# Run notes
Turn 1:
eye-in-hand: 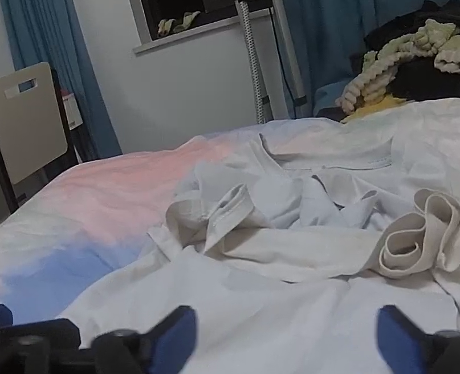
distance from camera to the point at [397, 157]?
46.9 cm
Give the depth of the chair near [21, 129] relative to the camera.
126.5 cm
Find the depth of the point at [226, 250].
35.6 cm
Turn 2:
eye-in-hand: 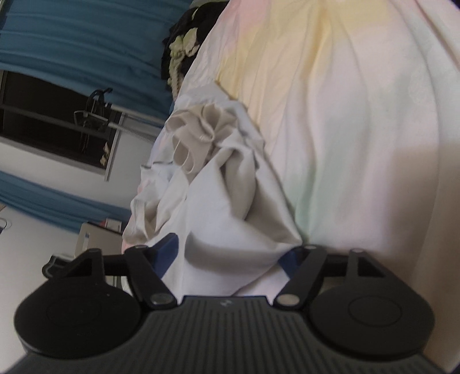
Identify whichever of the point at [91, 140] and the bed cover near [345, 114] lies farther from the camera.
the point at [91, 140]
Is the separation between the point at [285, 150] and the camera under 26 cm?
yes
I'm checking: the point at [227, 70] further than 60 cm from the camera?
no
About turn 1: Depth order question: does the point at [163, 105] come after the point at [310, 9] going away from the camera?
yes
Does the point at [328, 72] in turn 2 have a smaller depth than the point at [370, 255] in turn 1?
yes
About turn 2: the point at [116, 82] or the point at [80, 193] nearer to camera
the point at [116, 82]
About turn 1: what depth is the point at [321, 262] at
32.2 cm
